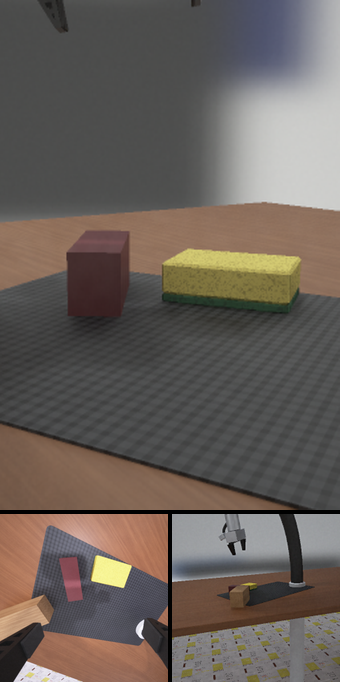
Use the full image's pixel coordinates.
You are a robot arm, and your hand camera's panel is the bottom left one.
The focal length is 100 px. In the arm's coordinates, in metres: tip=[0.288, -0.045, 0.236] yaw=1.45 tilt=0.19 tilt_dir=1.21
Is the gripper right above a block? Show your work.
Block: at (71, 578)
Spot straight below the gripper: (80, 578)
Offset right in the image ≈ -0.022 m
Offset up in the image ≈ 0.010 m
Image right, in the arm's axes = (cos(yaw), sin(yaw)) = (cos(1.45), sin(1.45)) = (0.121, 0.993)
Image up, in the arm's axes = (-sin(yaw), cos(yaw)) = (-0.993, 0.121)
Move = offset right × image right + offset up × image up = -0.022 × (0.121, 0.993) + 0.010 × (-0.993, 0.121) = (-0.013, -0.021) m
Goal = tip + move = (0.288, -0.045) + (-0.013, -0.021) = (0.275, -0.066) m
Length of the move = √((-0.013)² + (-0.021)²) = 0.025 m
Lined up (within 0.02 m)? 0.025 ≥ 0.02, so no
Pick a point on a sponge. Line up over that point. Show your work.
Sponge: at (109, 571)
Spot straight below the gripper: (80, 578)
Offset right in the image ≈ 0.072 m
Offset up in the image ≈ 0.017 m
Image right, in the arm's axes = (cos(yaw), sin(yaw)) = (cos(1.45), sin(1.45)) = (0.121, 0.993)
Image up, in the arm's axes = (-sin(yaw), cos(yaw)) = (-0.993, 0.121)
Move = offset right × image right + offset up × image up = 0.072 × (0.121, 0.993) + 0.017 × (-0.993, 0.121) = (-0.008, 0.074) m
Goal = tip + move = (0.288, -0.045) + (-0.008, 0.074) = (0.280, 0.029) m
Length of the move = √((-0.008)² + 0.074²) = 0.074 m
Already lined up (within 0.02 m)? 0.074 ≥ 0.02, so no
